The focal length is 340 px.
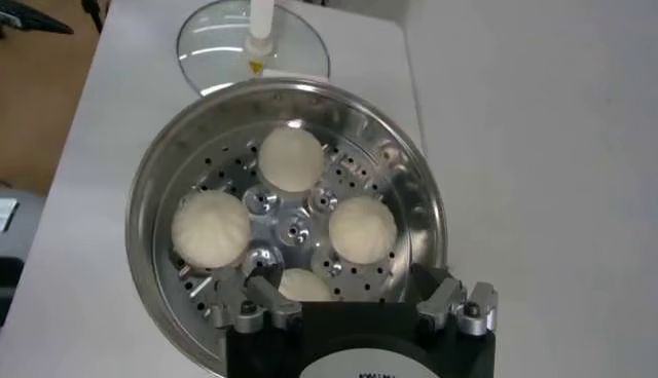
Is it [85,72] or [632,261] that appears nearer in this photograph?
[632,261]

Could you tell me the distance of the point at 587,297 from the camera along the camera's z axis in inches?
13.33

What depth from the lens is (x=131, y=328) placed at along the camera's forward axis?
42.6 centimetres

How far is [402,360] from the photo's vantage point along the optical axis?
120 millimetres

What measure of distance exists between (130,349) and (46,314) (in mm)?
109

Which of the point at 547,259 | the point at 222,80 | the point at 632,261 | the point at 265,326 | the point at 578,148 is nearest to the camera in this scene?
the point at 265,326

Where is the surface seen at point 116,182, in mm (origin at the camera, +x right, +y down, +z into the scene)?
(-320, -12, 495)

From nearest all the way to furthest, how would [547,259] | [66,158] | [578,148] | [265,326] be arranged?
1. [265,326]
2. [578,148]
3. [547,259]
4. [66,158]

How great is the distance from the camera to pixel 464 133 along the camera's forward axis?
55.4cm

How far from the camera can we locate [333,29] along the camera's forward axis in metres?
0.731

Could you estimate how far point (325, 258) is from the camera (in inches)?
14.73

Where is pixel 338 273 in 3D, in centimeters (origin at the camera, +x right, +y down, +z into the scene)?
(0.6, 9.2, 37.1)

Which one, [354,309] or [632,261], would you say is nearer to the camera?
[354,309]

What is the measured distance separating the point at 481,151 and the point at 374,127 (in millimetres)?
215

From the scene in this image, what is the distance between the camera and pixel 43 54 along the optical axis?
1331mm

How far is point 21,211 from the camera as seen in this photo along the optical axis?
934mm

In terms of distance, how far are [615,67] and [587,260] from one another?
19.1 cm

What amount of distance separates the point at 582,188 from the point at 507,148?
12.4cm

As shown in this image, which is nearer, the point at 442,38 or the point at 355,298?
the point at 355,298

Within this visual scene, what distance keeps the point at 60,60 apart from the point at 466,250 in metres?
1.660

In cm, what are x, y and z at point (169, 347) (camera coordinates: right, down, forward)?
(-21.0, 20.1, 42.7)

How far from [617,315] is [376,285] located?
22.6 centimetres

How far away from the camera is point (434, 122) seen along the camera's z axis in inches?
25.57
